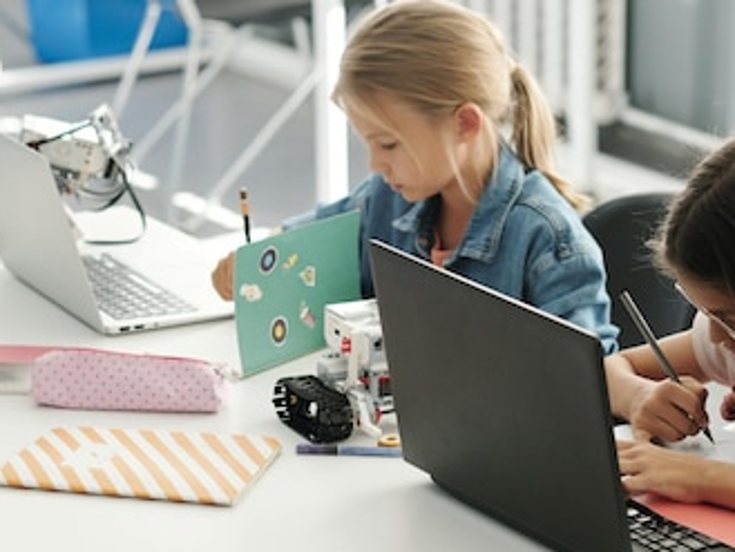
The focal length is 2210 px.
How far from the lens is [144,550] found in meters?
2.05

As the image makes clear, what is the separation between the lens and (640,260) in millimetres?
2757

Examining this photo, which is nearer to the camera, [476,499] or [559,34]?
[476,499]

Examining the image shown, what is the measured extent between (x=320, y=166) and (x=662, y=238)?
2363mm

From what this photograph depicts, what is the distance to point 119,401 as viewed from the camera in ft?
7.88

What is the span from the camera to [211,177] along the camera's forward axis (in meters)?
5.25

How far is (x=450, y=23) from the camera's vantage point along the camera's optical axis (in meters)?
2.56

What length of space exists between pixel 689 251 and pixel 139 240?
1.07 meters

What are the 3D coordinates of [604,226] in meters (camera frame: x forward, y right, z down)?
(2.77, 0.30, -0.06)

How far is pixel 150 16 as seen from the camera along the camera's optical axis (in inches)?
205

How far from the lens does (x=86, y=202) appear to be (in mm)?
3022

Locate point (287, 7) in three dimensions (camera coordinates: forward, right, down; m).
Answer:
(4.77, -0.17, -0.58)

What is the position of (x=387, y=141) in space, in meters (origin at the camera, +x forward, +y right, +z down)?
(2.56, 0.02, -0.16)

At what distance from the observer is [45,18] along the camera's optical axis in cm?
613

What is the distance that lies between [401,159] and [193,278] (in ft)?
1.25

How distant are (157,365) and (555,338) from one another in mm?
630

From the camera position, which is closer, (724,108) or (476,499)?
(476,499)

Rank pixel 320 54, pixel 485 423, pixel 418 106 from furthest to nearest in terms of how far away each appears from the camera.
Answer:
pixel 320 54, pixel 418 106, pixel 485 423

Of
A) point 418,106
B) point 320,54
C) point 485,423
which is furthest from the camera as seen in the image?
point 320,54

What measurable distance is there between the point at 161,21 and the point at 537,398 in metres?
4.35

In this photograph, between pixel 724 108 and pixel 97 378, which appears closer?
pixel 97 378

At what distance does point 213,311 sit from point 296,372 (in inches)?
8.8

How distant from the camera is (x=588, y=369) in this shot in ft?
6.12
